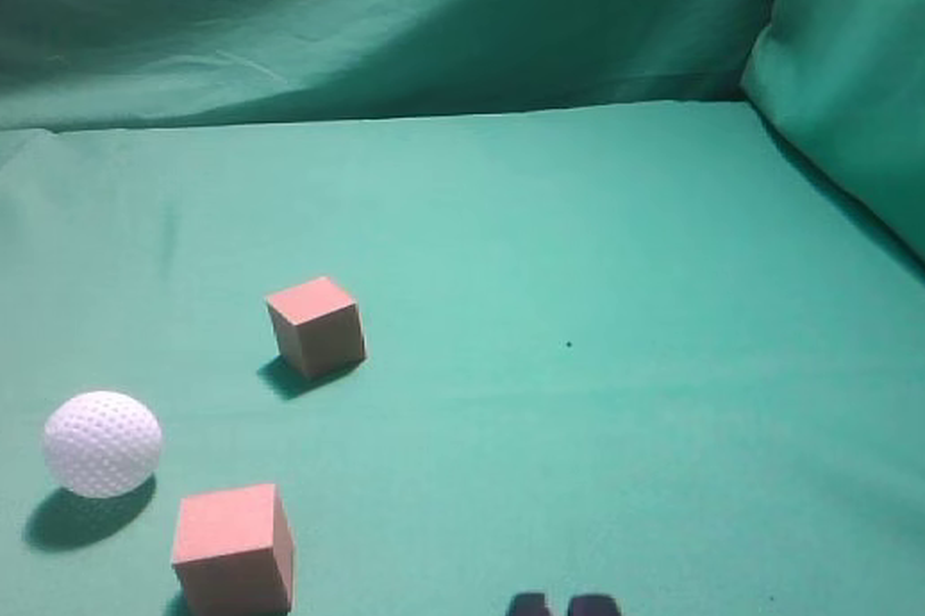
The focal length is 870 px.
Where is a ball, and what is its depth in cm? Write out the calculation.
Position in the image: (100, 443)
Endpoints: (103, 391), (103, 499)
Apparent span = 499 - 391 = 108 px
True span ≈ 3.9 cm
Distance from the camera = focal length · true span / apparent span = 870 · 3.9 / 108 = 31.4 cm
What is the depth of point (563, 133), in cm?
62.1
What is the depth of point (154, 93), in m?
0.662
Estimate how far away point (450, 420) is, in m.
0.365
